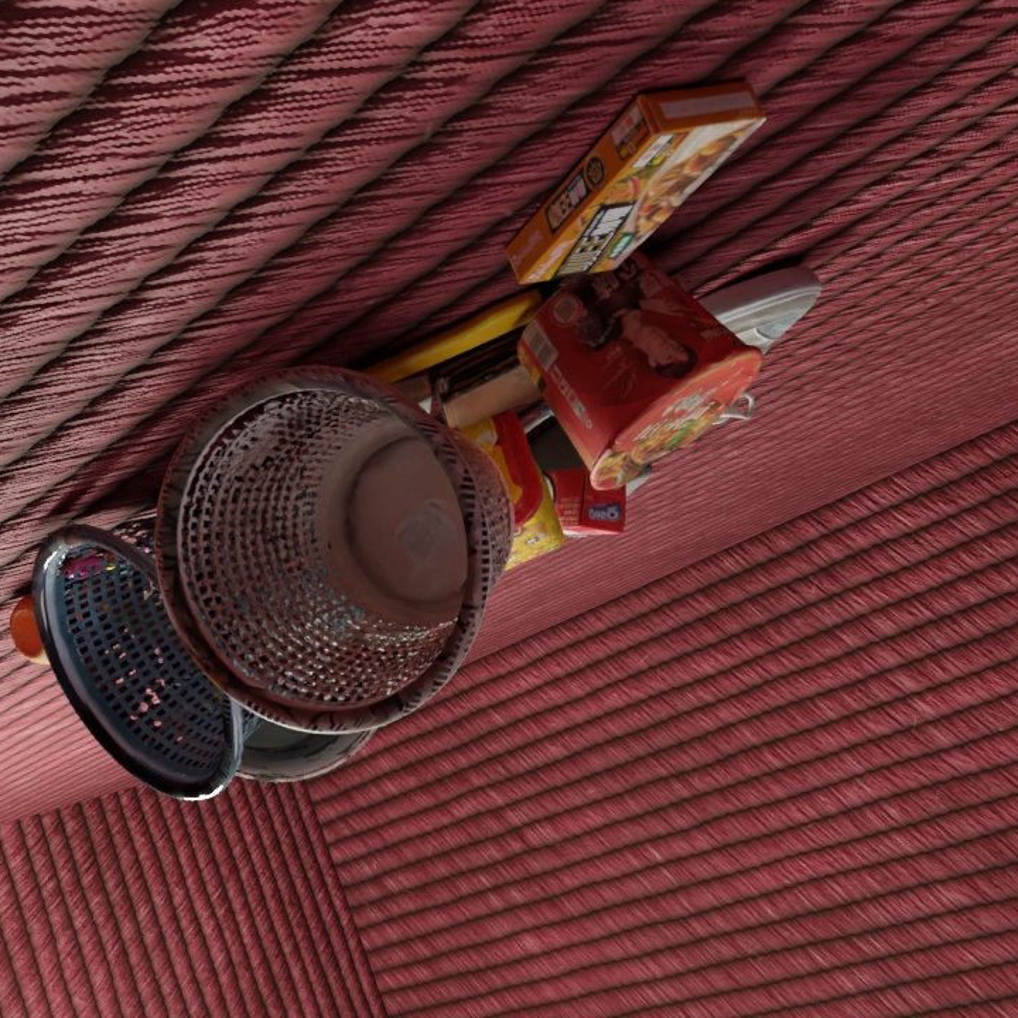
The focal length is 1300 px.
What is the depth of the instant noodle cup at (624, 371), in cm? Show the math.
Edges: (582, 461), (759, 350)
Physical span ≈ 13.9 cm
Apparent span = √((759 - 582)² + (461 - 350)²) = 209 px
Depth = focal length · physical span / apparent span = 1300 · 13.9 / 209 = 86.5 cm
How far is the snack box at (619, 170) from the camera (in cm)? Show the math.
Edges: (524, 284), (728, 82)
Physical span ≈ 16.0 cm
Apparent span = √((728 - 524)² + (284 - 82)²) = 287 px
Depth = focal length · physical span / apparent span = 1300 · 16.0 / 287 = 72.5 cm
